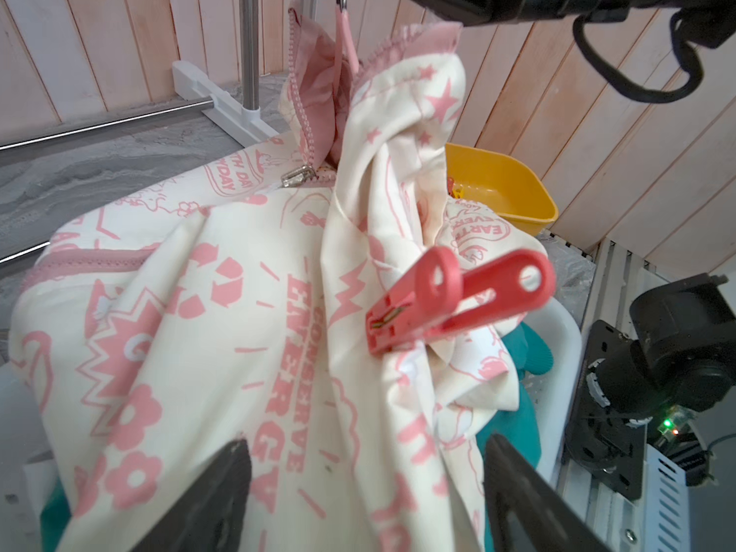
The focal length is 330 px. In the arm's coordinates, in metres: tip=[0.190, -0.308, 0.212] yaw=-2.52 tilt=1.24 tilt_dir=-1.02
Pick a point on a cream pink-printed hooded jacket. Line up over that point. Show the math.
Cream pink-printed hooded jacket: pixel (219, 349)
Going straight down, the gripper lands at: (307, 542)
Error right in the picture ≈ -0.048 m
Error up in the picture ≈ 0.026 m
Picture right, in the arm's axes = (cos(yaw), sin(yaw)) = (cos(-2.52), sin(-2.52)) = (-0.813, -0.582)
Picture up, in the arm's axes = (-sin(yaw), cos(yaw)) = (0.582, -0.813)
Move = error right × picture right + error up × picture up = -0.048 × (-0.813, -0.582) + 0.026 × (0.582, -0.813) = (0.054, 0.007) m
Goal = tip + move = (0.190, -0.308) + (0.054, 0.007) = (0.244, -0.301) m
Distance to move = √(0.054² + 0.007²) = 0.054 m
Lined up already (within 0.02 m)? 0.054 ≥ 0.02, so no
